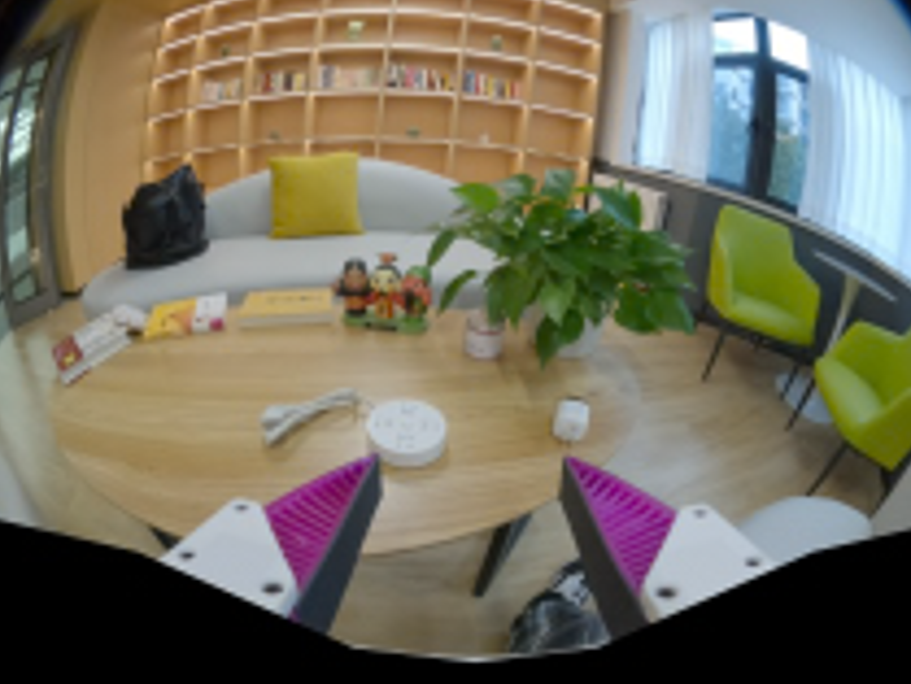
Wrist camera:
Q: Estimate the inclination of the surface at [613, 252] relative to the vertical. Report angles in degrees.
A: 52°
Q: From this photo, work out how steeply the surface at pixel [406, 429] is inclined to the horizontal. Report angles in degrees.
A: 1°
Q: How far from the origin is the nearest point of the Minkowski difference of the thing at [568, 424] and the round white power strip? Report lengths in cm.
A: 14.3 cm
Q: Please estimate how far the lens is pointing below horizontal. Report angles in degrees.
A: 29°
